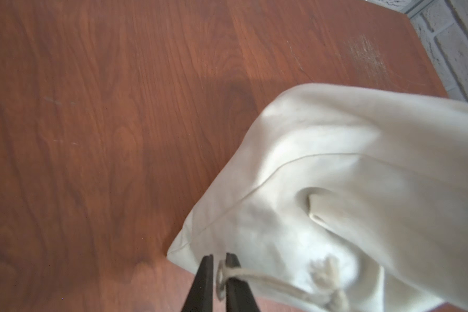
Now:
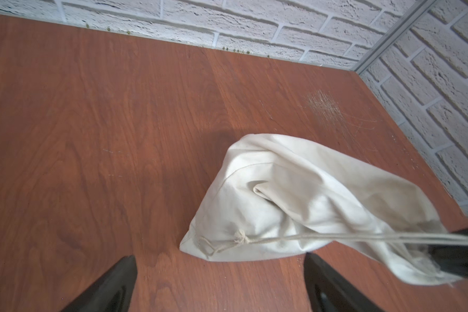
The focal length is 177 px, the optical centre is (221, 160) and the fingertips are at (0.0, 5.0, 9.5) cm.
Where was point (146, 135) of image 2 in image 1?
[118, 79]
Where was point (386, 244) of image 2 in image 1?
out of view
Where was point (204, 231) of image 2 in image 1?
[205, 251]
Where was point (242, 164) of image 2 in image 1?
[292, 155]
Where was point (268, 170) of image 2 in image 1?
[344, 170]
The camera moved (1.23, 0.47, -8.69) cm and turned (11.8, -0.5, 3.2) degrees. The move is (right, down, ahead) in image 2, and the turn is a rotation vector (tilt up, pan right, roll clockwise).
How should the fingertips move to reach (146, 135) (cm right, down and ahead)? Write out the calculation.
Match in image 1: (118, 79)
Lens distortion: small
Corrected for the turn = (118, 79) rotated by (-11.8, 0.5, -3.2) degrees = (124, 125)
Shift in x = 124 - 146 = -22 px
Pixels from centre = 124 - 221 = -97 px
Depth = (focal length * move right - pixels from centre * move ahead) / shift = (177 * 1.23 - (-97) * (-8.69)) / (-22) = (217.71 - 842.93) / (-22) = -625.22 / (-22) = 28.4 cm
Right of the camera ≈ -11.9 cm
Down from the camera ≈ -3.9 cm
From the fingertips = (right, down, depth) - fingertips = (-11.9, -3.9, 28.4) - (0.0, 5.0, 9.5) = (-11.9, -8.9, 18.9) cm
Between the fingers? no
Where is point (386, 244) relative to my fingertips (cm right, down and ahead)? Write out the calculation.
Match in image 1: out of view, so can't triangulate
Depth ≈ 12.1 cm
Right of the camera ≈ 11.3 cm
Down from the camera ≈ 5.3 cm
From the fingertips = (right, down, depth) - fingertips = (11.3, 5.3, 12.1) - (0.0, 5.0, 9.5) = (11.3, 0.3, 2.6) cm
Between the fingers? no
